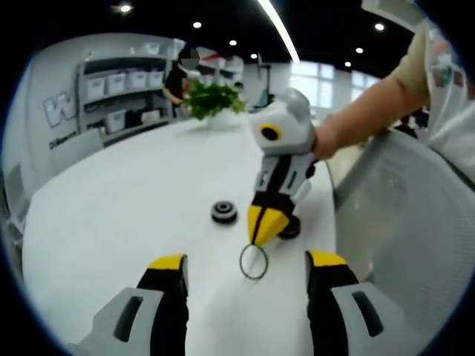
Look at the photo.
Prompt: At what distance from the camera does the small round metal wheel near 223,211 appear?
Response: 23.9 cm

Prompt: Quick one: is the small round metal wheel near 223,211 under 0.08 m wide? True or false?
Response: true

